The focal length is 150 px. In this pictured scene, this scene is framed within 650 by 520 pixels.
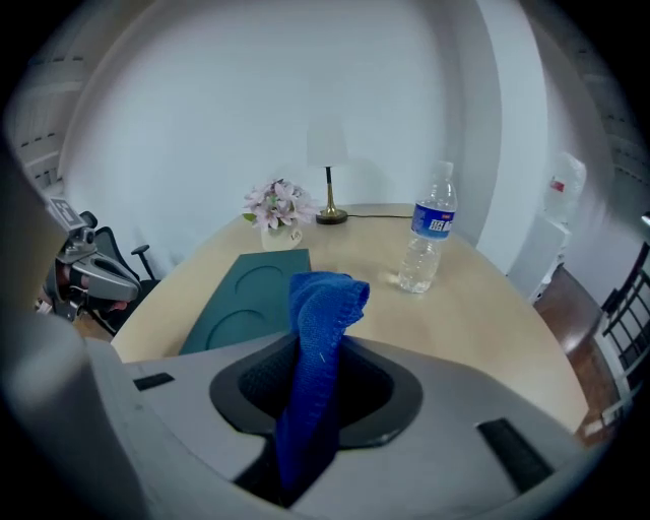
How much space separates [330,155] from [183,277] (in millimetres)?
603

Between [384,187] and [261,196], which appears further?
[384,187]

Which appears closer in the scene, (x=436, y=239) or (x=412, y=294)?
(x=436, y=239)

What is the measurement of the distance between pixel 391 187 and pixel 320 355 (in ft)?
2.83

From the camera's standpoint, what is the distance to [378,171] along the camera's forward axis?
0.69 meters

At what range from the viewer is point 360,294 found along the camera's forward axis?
0.10m

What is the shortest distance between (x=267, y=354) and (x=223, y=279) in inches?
8.83

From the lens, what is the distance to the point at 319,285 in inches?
4.20

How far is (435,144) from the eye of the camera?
583 millimetres

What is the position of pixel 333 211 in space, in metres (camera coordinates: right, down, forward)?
(0.042, -0.186, 0.583)

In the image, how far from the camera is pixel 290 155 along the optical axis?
664 millimetres

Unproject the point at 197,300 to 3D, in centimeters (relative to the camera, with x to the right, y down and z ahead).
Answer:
(-29.0, 9.5, 28.7)

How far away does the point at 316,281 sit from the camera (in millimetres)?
116

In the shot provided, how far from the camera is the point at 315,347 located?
8.3cm

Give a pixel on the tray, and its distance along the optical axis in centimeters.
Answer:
[249,296], 20.5 centimeters

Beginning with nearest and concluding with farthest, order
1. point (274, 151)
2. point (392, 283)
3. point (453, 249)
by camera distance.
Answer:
point (392, 283)
point (453, 249)
point (274, 151)

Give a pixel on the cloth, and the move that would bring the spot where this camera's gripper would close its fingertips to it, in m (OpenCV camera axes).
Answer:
(320, 336), offset (0.005, -0.005, -0.020)

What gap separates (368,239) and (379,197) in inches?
17.21

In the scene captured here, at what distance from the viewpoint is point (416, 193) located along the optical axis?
73.0 cm
